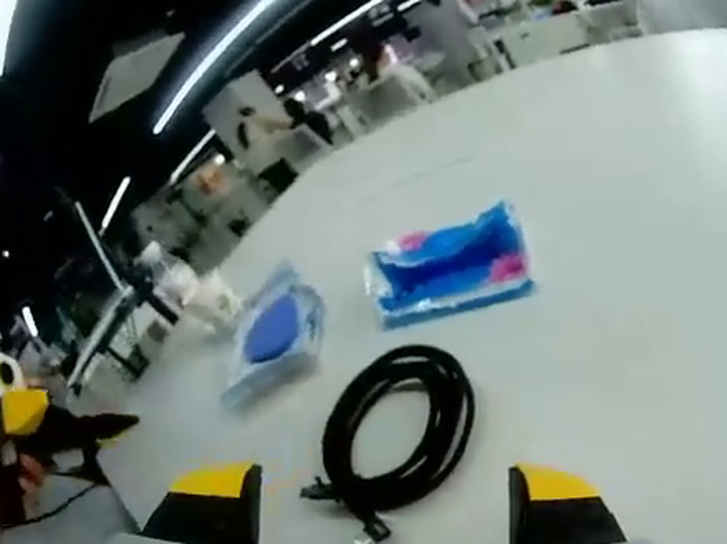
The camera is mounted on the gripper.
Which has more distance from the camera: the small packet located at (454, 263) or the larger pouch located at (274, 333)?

The larger pouch.

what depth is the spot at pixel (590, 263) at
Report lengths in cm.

20.4 centimetres.

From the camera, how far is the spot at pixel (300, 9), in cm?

400.0 centimetres.

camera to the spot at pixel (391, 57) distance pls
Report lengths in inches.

85.8 inches.

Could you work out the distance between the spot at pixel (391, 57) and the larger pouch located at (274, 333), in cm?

244.8 centimetres.

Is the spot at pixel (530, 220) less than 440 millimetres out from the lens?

Yes.

